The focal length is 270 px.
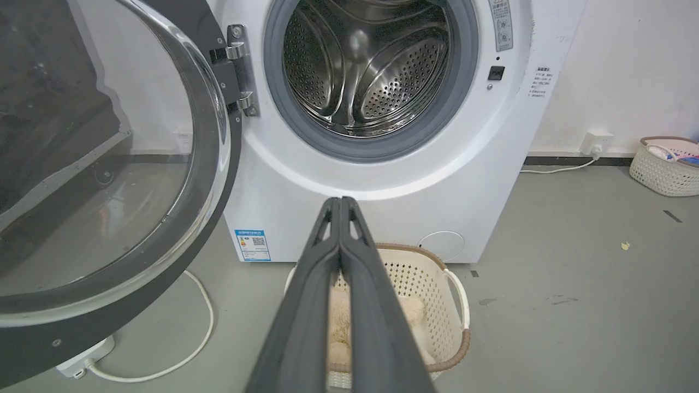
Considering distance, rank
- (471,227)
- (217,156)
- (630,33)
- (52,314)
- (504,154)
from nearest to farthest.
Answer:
(52,314) < (217,156) < (504,154) < (471,227) < (630,33)

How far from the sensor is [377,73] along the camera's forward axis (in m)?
0.767

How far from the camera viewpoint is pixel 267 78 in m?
0.434

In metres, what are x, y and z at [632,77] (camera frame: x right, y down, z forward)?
(1.049, -0.420, 0.910)

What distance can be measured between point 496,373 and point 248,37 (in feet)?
2.438

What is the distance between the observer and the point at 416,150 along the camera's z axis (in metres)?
0.510

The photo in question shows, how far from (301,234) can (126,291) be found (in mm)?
380

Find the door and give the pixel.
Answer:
[103, 174]

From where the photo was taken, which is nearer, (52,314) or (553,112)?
(52,314)

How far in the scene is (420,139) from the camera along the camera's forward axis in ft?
1.622

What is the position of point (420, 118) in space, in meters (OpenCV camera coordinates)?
(0.136, -0.133, 0.490)

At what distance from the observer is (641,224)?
0.825 meters

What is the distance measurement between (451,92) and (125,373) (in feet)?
2.647

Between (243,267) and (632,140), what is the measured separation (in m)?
1.570

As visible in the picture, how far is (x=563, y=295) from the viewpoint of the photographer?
0.634 metres

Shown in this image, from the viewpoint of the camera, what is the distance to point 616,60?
0.880m

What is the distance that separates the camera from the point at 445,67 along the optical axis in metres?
0.465

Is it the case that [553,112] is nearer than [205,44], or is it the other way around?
[205,44]
